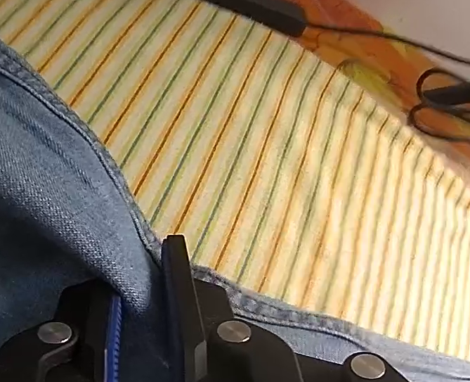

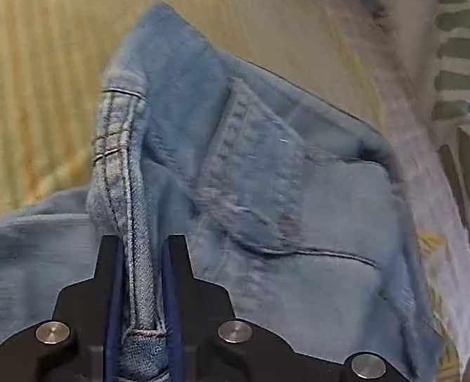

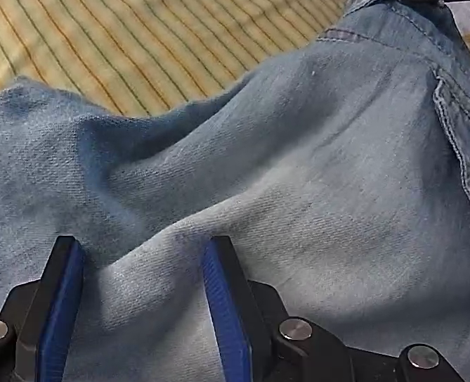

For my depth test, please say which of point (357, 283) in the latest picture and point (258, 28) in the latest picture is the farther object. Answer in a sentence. The farther one is point (258, 28) in the latest picture.
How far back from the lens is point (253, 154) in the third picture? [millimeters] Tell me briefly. Roughly 148 mm from the viewpoint.
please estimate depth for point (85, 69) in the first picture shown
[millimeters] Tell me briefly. 166 mm.
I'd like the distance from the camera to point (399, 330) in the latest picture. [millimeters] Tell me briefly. 139 mm or so.
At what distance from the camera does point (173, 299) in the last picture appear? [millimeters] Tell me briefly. Roughly 119 mm.
